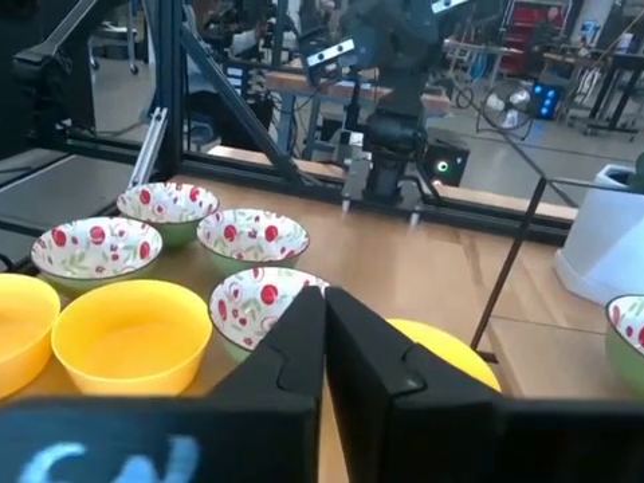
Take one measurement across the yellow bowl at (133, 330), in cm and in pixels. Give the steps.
Actual span ≈ 13.0 cm
Opposite edges: (52, 338), (208, 338)
Apparent span = 208 − 52 = 156 px
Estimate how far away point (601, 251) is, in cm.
50.6
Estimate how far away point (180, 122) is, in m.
0.741
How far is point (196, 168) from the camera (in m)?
0.796
